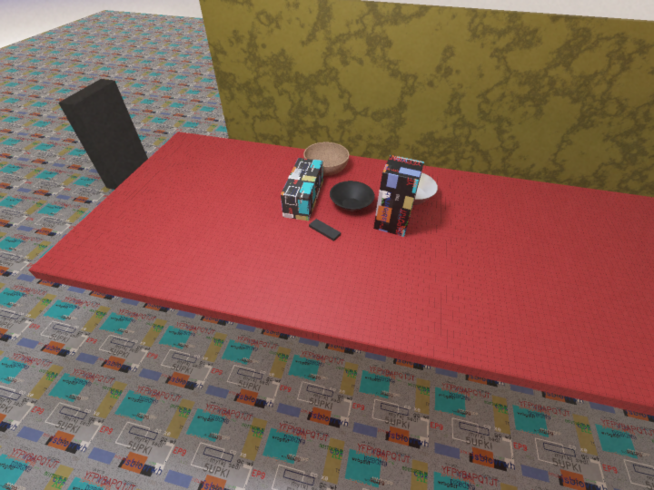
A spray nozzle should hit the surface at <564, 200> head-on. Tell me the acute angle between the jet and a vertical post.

0 deg

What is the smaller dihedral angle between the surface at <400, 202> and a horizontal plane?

90 deg

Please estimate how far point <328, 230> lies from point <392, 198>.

15 centimeters

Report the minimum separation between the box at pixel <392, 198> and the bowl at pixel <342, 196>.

2 centimeters

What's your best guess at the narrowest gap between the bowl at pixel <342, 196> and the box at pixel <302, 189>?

3 centimeters

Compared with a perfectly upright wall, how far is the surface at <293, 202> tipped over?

0 deg

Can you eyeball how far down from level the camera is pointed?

47 deg

